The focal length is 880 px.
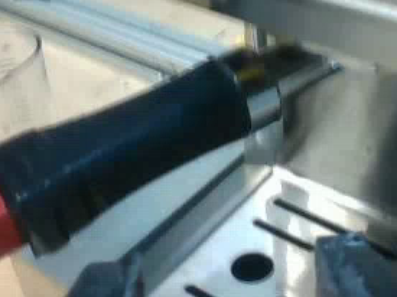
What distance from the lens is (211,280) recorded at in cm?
38.1

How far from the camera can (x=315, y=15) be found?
20.4 centimetres

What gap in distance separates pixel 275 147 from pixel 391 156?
60 mm

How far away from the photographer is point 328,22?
0.203 m

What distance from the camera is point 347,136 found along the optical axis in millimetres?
386

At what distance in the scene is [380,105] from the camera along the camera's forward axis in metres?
0.364

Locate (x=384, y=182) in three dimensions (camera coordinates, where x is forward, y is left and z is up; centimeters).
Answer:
(38.6, -8.1, -1.5)

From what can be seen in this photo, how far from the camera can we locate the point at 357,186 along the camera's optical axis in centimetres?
39.9

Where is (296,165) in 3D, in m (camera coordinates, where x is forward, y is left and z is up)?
(0.419, -0.047, -0.008)

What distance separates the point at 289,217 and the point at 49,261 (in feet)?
0.370

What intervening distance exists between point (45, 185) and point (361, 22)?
11.1 cm

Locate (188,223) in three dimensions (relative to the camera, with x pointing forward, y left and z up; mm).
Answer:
(417, 5, -35)

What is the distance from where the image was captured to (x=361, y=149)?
0.384m

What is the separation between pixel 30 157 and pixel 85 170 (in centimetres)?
1.7

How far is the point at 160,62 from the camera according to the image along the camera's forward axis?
0.591 meters

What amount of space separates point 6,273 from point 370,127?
0.218 m

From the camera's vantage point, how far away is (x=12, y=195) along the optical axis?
0.835ft

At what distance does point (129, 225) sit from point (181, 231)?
0.027m
